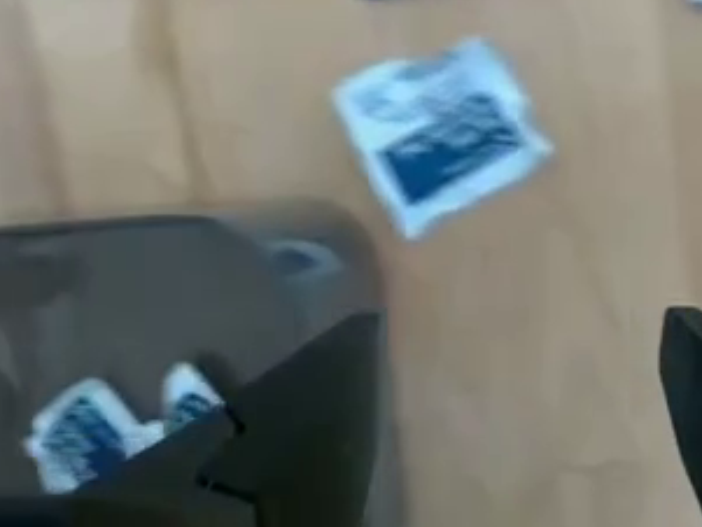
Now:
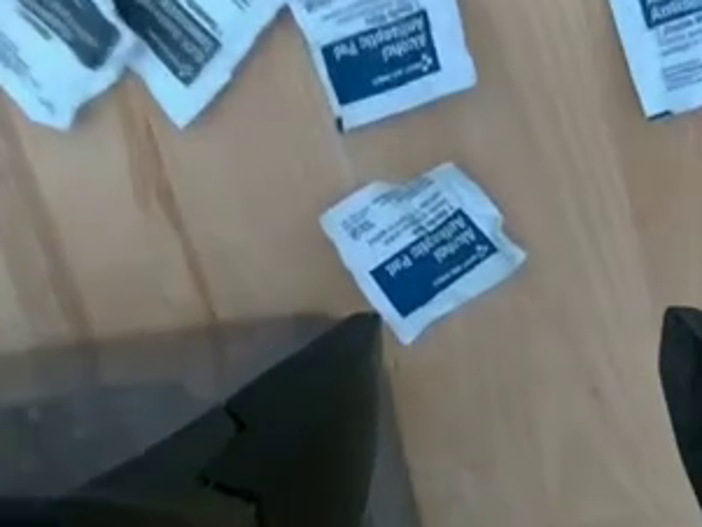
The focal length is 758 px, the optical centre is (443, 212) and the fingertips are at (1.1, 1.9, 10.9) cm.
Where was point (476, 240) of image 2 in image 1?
[497, 128]
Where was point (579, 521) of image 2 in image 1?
[576, 464]
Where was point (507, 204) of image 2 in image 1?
[535, 90]
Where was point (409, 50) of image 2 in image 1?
out of view
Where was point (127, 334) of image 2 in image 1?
[107, 206]
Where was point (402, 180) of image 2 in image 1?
[425, 56]
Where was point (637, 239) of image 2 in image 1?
[672, 138]
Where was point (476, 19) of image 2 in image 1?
out of view
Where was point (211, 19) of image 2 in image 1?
out of view
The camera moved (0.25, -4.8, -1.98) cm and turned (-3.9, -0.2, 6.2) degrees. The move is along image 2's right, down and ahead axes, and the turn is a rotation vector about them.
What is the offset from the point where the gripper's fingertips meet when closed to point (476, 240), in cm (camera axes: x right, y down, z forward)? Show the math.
In image 1: (497, 128)
Lens distortion: small
With the camera's turn undone = (497, 128) rotated by (3.9, 0.2, -6.2) degrees = (488, 70)
Parallax in y = 70 - 240 = -170 px
Pixels from centre = 70 - 212 = -142 px
Depth = (focal length · move down - pixels from centre · move ahead) / parallax = (758 · (-4.8) - (-142) · (-1.98)) / (-170) = (-3638.4 - 281.16) / (-170) = -3919.56 / (-170) = 23.1 cm
Right of the camera = (x - centre x) · depth / focal length = (476 - 443) · 23.1 / 758 = 1.0 cm
Down from the camera = (y - centre y) · depth / focal length = (240 - 212) · 23.1 / 758 = 0.9 cm
Offset = (right, down, depth) - fingertips = (1.0, 0.9, 23.1) - (1.1, 1.9, 10.9) = (-0.1, -1.0, 12.2) cm
Between the fingers? no
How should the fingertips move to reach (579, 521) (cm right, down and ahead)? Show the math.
In image 1: (576, 464)
Lens distortion: small
With the camera's turn undone = (576, 464) rotated by (3.9, 0.2, -6.2) degrees = (599, 393)
Parallax in y = 393 - 521 = -128 px
Pixels from centre = 393 - 212 = 181 px
Depth = (focal length · move down - pixels from centre · move ahead) / parallax = (758 · (-4.8) - 181 · (-1.98)) / (-128) = (-3638.4 - (-358.38)) / (-128) = -3280.02 / (-128) = 25.6 cm
Right of the camera = (x - centre x) · depth / focal length = (579 - 443) · 25.6 / 758 = 4.6 cm
Down from the camera = (y - centre y) · depth / focal length = (521 - 212) · 25.6 / 758 = 10.4 cm
Offset = (right, down, depth) - fingertips = (4.6, 10.4, 25.6) - (1.1, 1.9, 10.9) = (3.5, 8.5, 14.7) cm
Between the fingers? no
